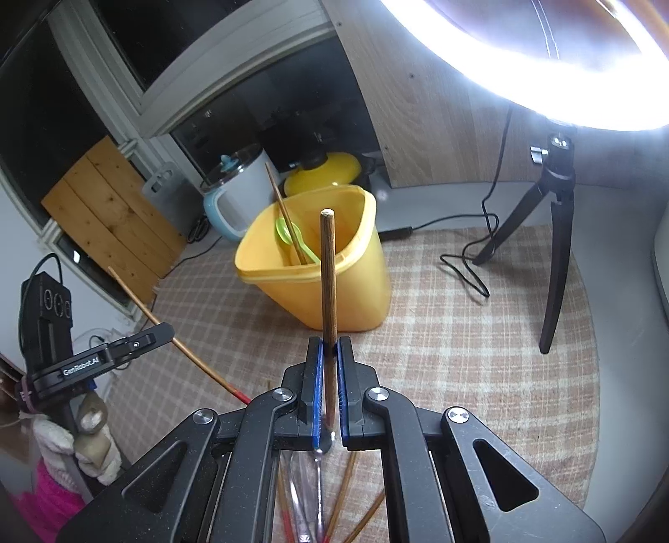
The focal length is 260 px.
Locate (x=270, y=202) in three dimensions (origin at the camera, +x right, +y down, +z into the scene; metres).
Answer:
(-0.127, -0.155, 0.515)

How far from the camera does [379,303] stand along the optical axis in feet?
0.91

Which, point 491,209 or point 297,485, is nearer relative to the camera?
point 297,485

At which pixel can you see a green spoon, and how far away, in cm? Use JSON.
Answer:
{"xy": [286, 236], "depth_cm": 30.2}

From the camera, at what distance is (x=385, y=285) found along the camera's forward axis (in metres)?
0.29

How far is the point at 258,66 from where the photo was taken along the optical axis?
377 millimetres

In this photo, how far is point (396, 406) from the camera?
6.8 cm

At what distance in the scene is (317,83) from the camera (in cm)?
42.5

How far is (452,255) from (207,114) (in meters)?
0.66

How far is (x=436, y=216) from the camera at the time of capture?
377mm

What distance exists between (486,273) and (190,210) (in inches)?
31.69

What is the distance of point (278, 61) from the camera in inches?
15.18

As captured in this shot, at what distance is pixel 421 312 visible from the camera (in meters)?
0.29

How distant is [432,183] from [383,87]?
19.5 cm

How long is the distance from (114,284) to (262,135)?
1.858 feet

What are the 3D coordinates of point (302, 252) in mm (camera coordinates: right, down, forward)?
(-32, -27, 289)

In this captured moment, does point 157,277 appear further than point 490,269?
Yes

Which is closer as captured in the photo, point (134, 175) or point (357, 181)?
point (357, 181)
